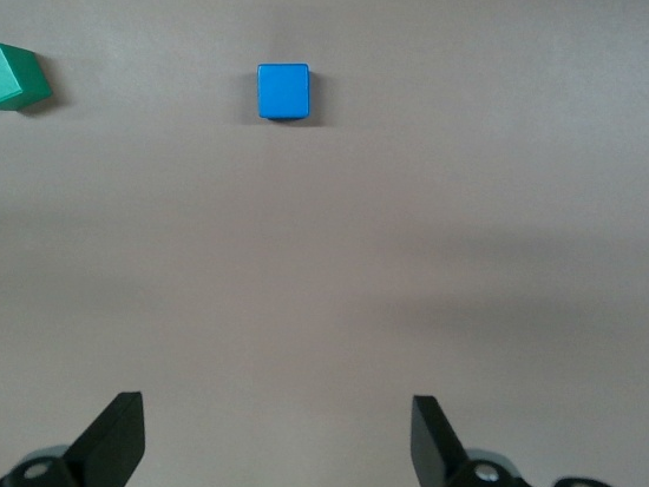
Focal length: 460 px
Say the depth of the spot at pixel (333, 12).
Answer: Approximately 46.6 centimeters.
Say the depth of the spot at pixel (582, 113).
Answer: Approximately 49.0 centimeters.
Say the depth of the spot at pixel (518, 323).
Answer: Approximately 55.0 centimeters.
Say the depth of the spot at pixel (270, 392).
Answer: Approximately 57.5 centimeters.
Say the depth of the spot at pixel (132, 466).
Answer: Approximately 13.9 centimeters.
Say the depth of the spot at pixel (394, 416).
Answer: Approximately 58.3 centimeters.
